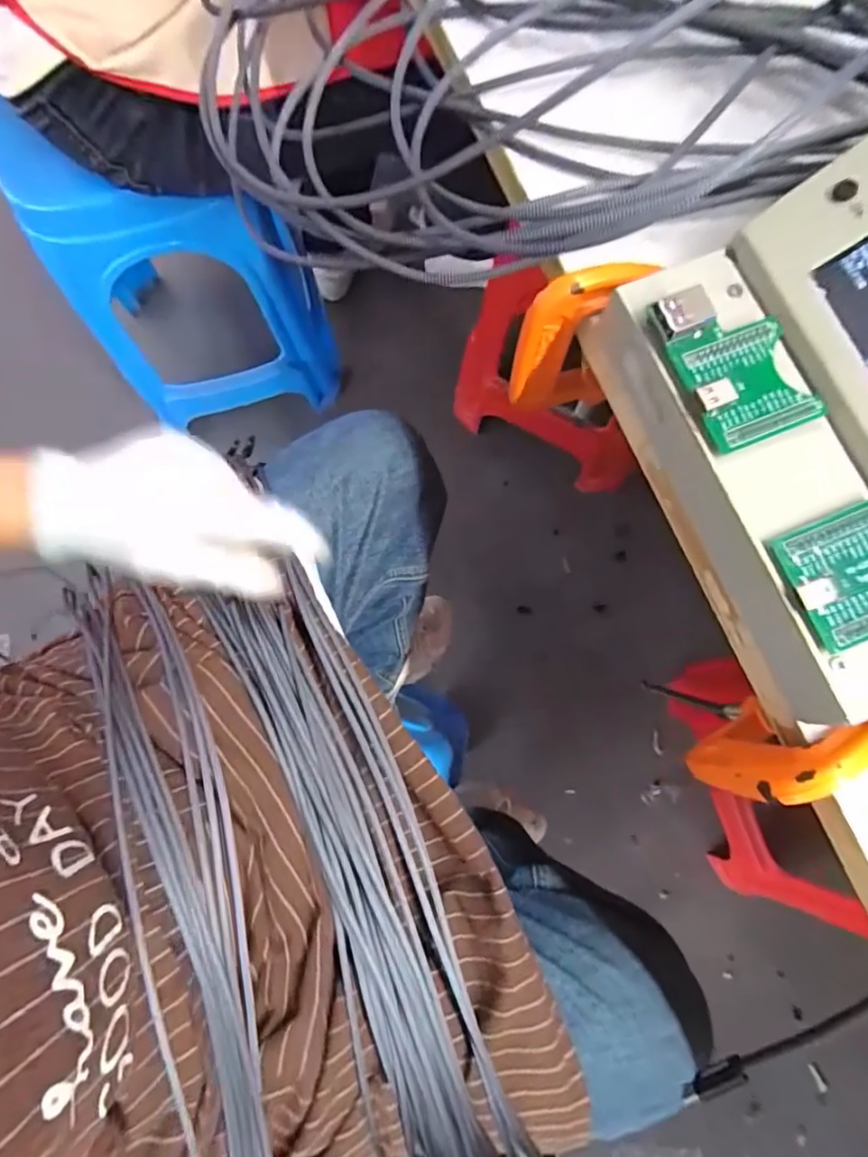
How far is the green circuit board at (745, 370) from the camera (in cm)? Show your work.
Edges: (689, 288), (770, 437)
Actual span ≈ 5.8 cm
Apparent span = √((770 - 689)² + (437 - 288)²) = 170 px
Focal length ≈ 550 px
Distance = focal length · actual span / apparent span = 550 · 5.8 / 170 = 18.8 cm
